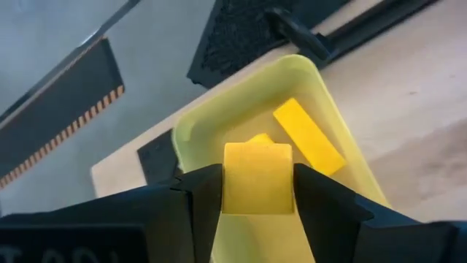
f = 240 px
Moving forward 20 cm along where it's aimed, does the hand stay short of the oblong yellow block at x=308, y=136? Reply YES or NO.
NO
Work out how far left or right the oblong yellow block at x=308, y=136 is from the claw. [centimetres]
right 5.4 cm
